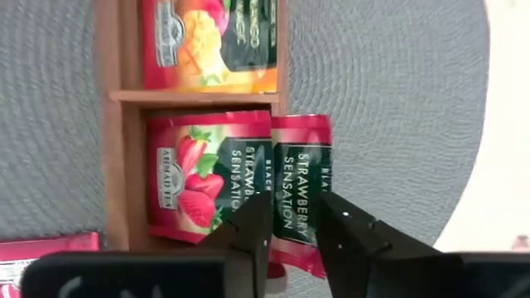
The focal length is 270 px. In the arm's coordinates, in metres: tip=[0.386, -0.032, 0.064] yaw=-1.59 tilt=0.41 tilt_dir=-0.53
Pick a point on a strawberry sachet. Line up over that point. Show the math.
Strawberry sachet: at (300, 194)
Going straight down, the gripper lands at: (292, 197)
Offset right in the picture: about 0.003 m
Offset up in the picture: about 0.001 m
Picture right, in the arm's axes = (cos(yaw), sin(yaw)) = (cos(-1.59), sin(-1.59)) = (-0.019, -1.000)
Picture up, in the arm's axes = (-sin(yaw), cos(yaw)) = (1.000, -0.019)
Move = offset right * picture right + offset up * picture up = 0.003 * (-0.019, -1.000) + 0.001 * (1.000, -0.019) = (0.001, -0.003) m
New position = tip + move = (0.386, -0.032) + (0.001, -0.003) = (0.387, -0.035) m
Distance to move = sqrt(0.001^2 + (-0.003)^2) = 0.003 m
Lined up to begin with (within 0.02 m)? 0.003 < 0.02, so yes
